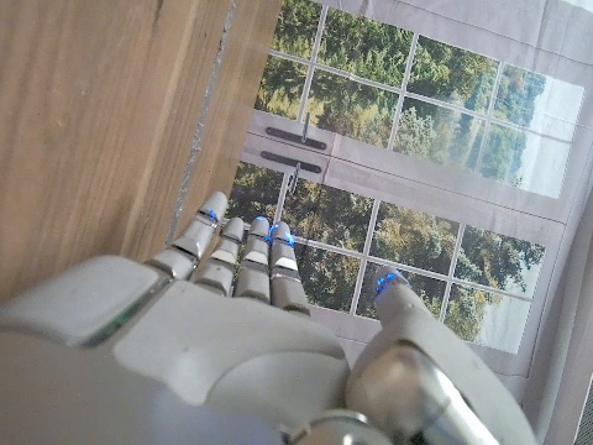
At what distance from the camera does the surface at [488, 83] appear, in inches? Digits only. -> 23
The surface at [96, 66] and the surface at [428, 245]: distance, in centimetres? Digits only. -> 60
